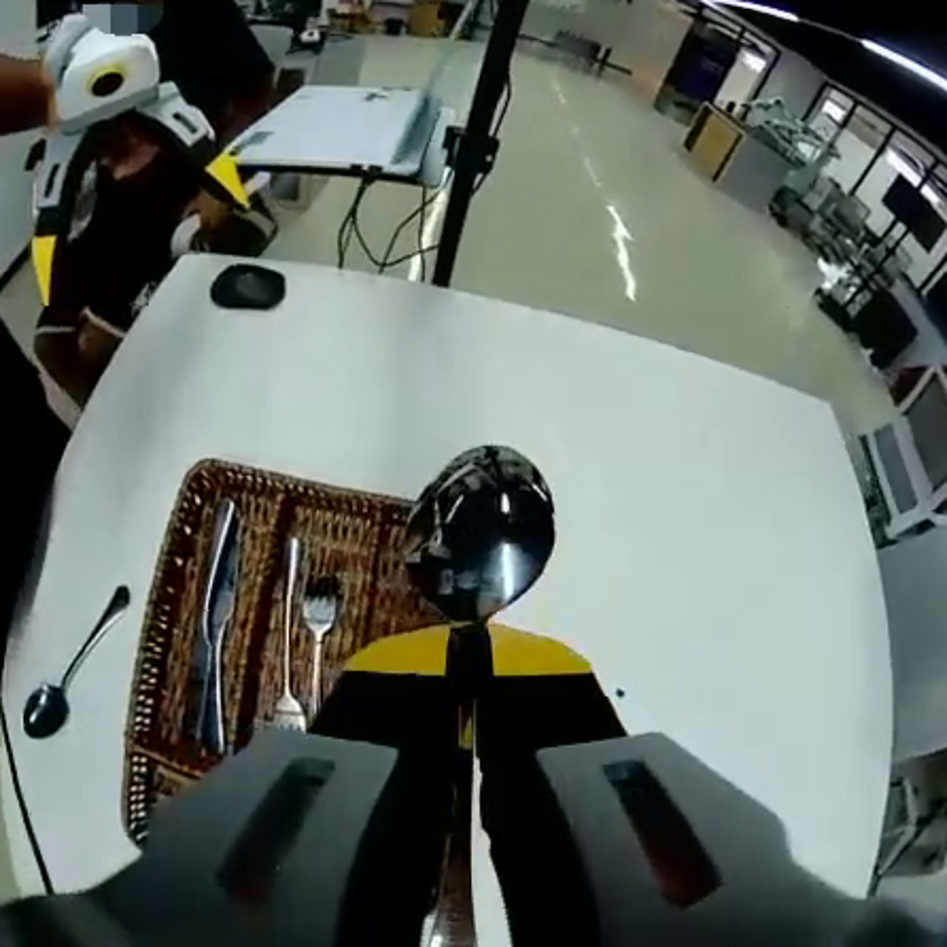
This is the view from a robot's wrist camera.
which one closer to camera, the spoon or the basket?
the spoon

How wide is the spoon where the fingers would close on it?
about 5.3 centimeters

Roughly how far is the basket @ (156, 655) from the spoon @ (480, 531) in the actual scene?
about 32.5 centimeters

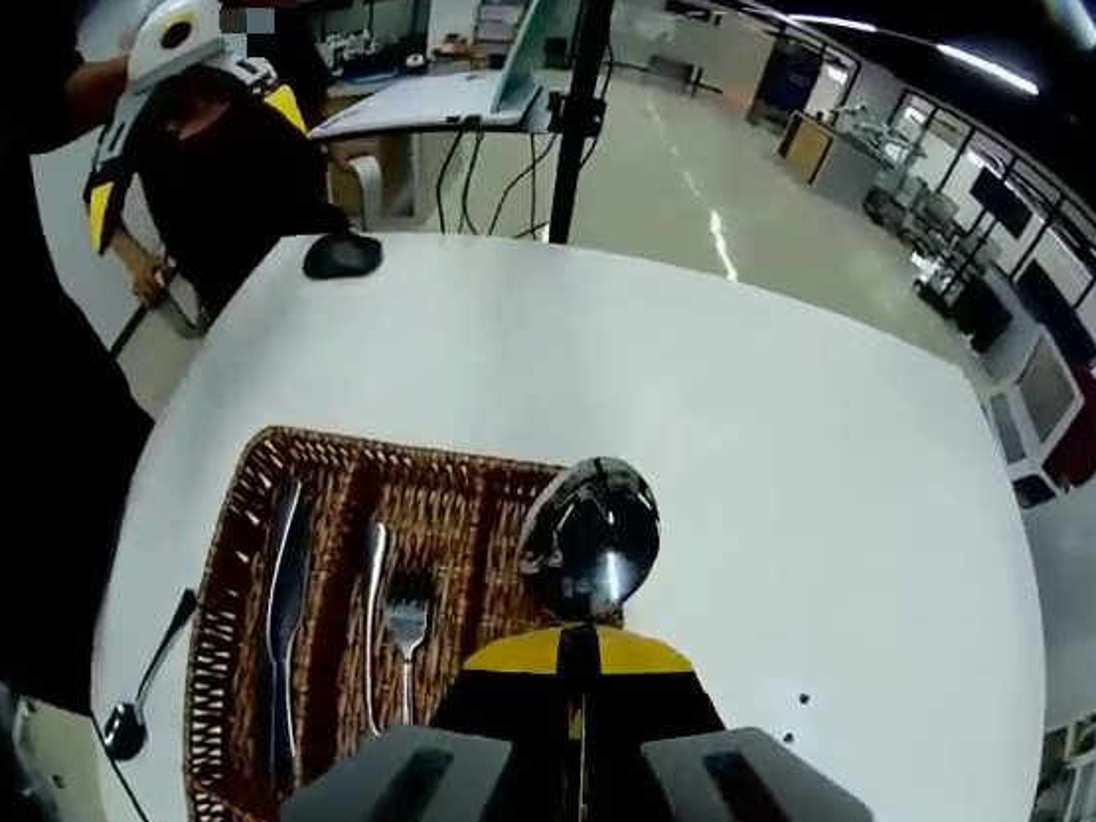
How wide is the shiny bowl where the fingers would close on it?
about 5.3 centimeters

